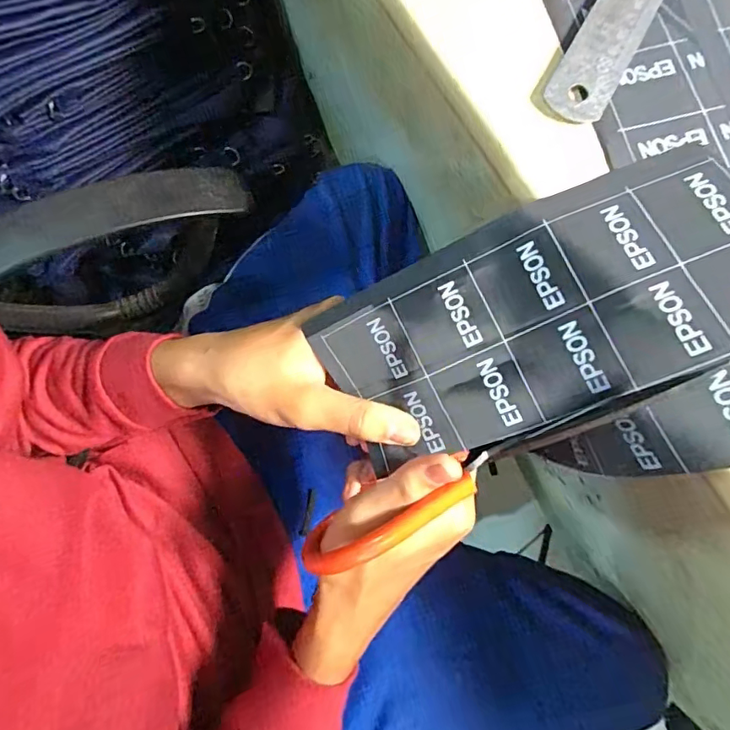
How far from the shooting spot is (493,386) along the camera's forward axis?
23.9 centimetres

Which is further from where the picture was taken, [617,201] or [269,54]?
[269,54]

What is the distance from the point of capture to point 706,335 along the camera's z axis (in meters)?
0.202

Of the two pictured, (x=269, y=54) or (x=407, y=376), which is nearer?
(x=407, y=376)

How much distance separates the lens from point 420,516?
23.7cm

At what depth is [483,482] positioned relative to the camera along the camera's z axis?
924 mm

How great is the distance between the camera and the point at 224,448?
0.464 meters

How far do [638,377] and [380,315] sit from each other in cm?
11.6

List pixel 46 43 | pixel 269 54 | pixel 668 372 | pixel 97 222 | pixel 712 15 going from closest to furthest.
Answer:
pixel 668 372, pixel 712 15, pixel 97 222, pixel 46 43, pixel 269 54

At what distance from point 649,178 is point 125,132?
1.986ft

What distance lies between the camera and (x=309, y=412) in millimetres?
258

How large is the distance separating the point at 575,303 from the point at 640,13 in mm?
152

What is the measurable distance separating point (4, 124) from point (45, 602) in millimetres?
509

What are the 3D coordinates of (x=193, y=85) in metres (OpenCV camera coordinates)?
(-0.218, -0.357, 0.602)

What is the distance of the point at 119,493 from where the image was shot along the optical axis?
0.364 m

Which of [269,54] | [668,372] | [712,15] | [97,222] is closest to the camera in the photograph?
[668,372]

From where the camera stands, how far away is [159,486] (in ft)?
1.262

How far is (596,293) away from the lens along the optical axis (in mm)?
216

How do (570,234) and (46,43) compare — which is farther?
(46,43)

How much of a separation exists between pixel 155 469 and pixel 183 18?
48.9cm

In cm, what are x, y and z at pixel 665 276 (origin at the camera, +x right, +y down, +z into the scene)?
(12.6, -3.9, 21.0)

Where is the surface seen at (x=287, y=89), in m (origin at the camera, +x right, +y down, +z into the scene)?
(-0.117, -0.419, 0.716)

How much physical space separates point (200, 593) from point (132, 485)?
0.284 feet
